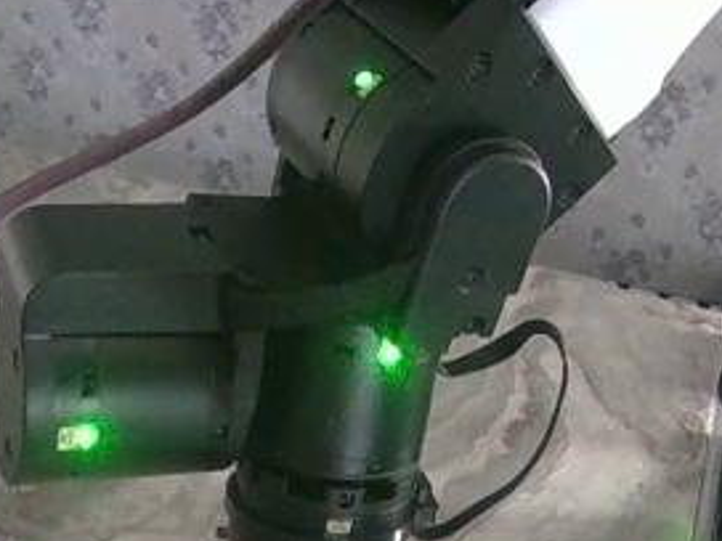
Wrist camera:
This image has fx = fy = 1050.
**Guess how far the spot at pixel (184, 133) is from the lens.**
The spot at pixel (184, 133) sits about 90.1 centimetres away.

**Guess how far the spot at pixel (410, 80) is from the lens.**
The spot at pixel (410, 80) sits about 24.6 centimetres away.

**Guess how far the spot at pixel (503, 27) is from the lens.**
The spot at pixel (503, 27) sits about 24.3 centimetres away.

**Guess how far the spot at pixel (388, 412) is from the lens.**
The spot at pixel (388, 412) sits about 28.1 centimetres away.

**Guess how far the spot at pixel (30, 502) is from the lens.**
The spot at pixel (30, 502) sits about 51.6 centimetres away.

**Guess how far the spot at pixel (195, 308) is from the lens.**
The spot at pixel (195, 308) sits about 26.0 centimetres away.

